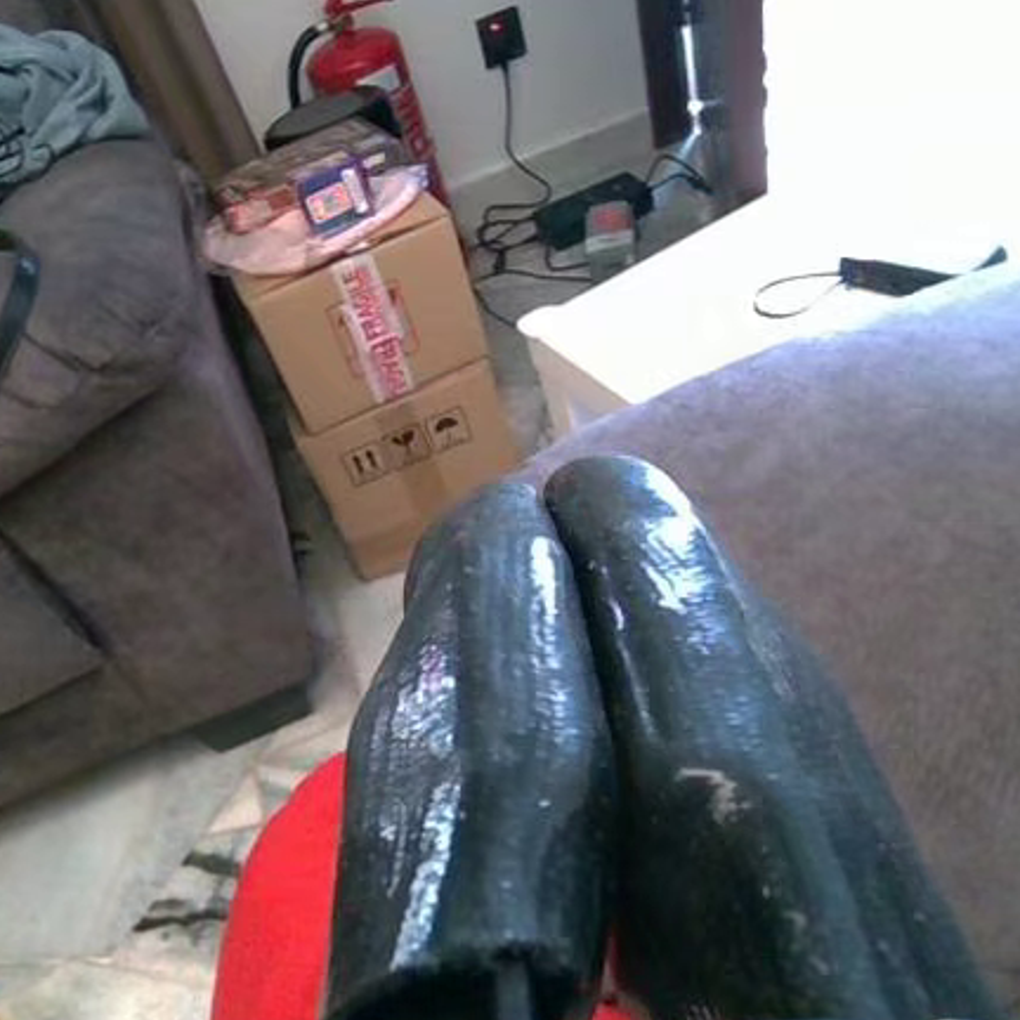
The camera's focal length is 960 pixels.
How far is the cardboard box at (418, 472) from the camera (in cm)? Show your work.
Physical size ≈ 22.5 cm
Edges: (329, 503), (510, 441)
Size in the image = √((510 − 329)² + (503 − 441)²) = 191 px
Depth = focal length × physical size / size in the image = 960 × 22.5 / 191 = 113.1 cm
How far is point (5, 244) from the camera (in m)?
0.786
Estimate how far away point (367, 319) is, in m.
1.003
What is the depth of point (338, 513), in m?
1.133
